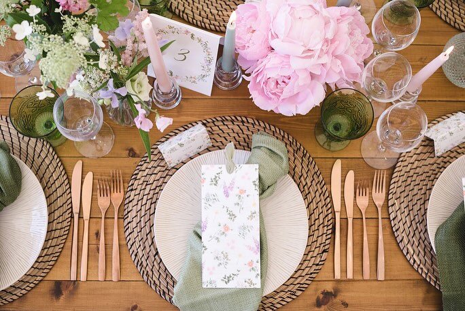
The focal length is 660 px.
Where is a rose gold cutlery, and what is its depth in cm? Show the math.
Pixel: (76, 214)
Edges: (73, 280), (77, 161)
Apparent span = √((77 - 73)² + (280 - 161)²) = 119 px
True span ≈ 21.7 cm
Depth = focal length · true span / apparent span = 660 · 21.7 / 119 = 120.4 cm
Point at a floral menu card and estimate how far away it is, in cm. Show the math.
Pixel: (230, 226)
Edges: (225, 165), (230, 286)
Apparent span = √((230 - 225)² + (286 - 165)²) = 121 px
True span ≈ 20.8 cm
Depth = focal length · true span / apparent span = 660 · 20.8 / 121 = 113.5 cm
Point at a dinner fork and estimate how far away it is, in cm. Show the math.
Pixel: (379, 203)
Edges: (379, 170), (381, 279)
Apparent span = √((381 - 379)² + (279 - 170)²) = 109 px
True span ≈ 20.2 cm
Depth = focal length · true span / apparent span = 660 · 20.2 / 109 = 122.3 cm
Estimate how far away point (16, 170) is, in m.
1.18
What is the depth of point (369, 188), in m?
1.23
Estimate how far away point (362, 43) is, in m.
1.13
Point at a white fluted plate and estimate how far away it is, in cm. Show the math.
Pixel: (272, 209)
Edges: (158, 205), (307, 235)
Apparent span = √((307 - 158)² + (235 - 205)²) = 152 px
True span ≈ 27.5 cm
Depth = focal length · true span / apparent span = 660 · 27.5 / 152 = 119.4 cm
